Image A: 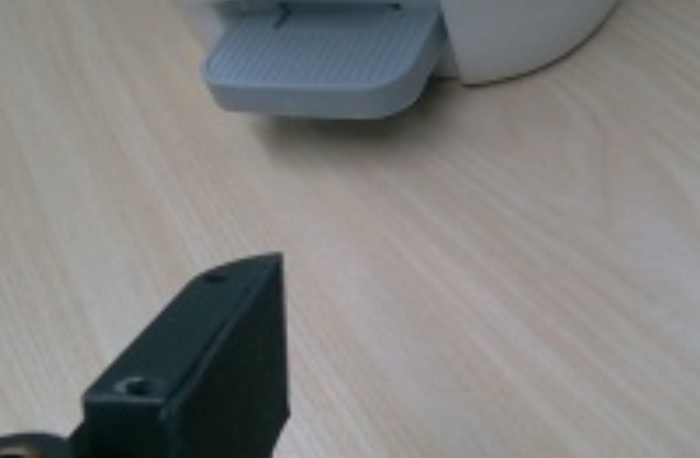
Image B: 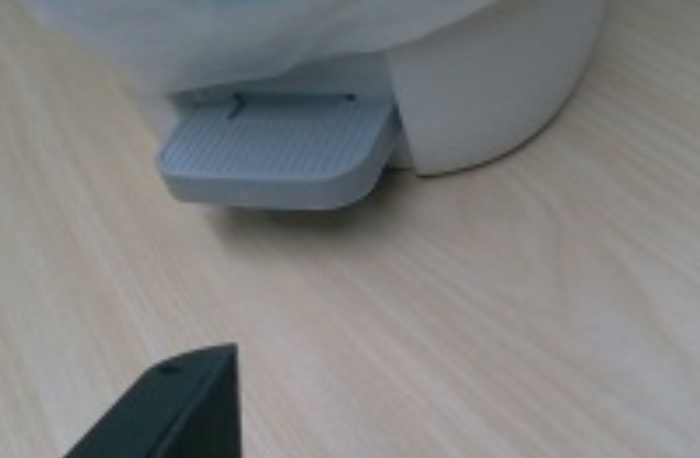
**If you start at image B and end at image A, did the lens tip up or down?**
down

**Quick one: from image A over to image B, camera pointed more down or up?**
up

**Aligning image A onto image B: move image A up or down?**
down

